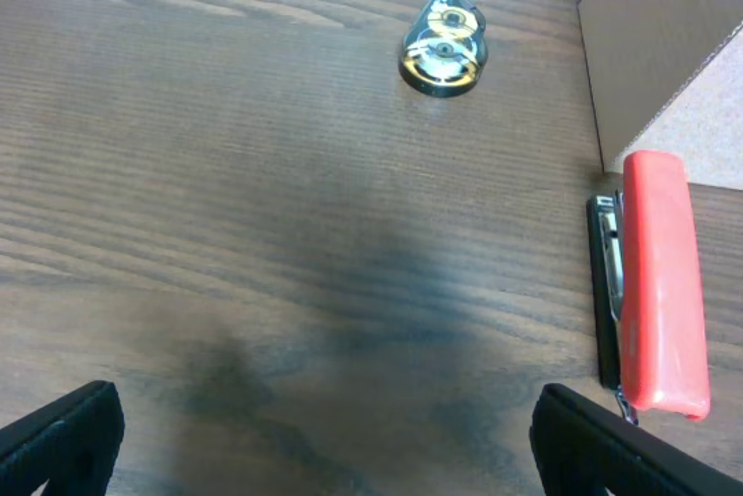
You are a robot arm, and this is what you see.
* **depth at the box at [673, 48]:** 18.2 cm
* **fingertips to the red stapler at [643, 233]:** 11.9 cm to the right, then 0.5 cm up, then 8.0 cm forward
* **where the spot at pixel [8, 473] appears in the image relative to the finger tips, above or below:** below
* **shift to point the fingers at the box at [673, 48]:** 14.5 cm to the right, then 6.6 cm up
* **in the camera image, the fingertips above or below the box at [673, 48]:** below
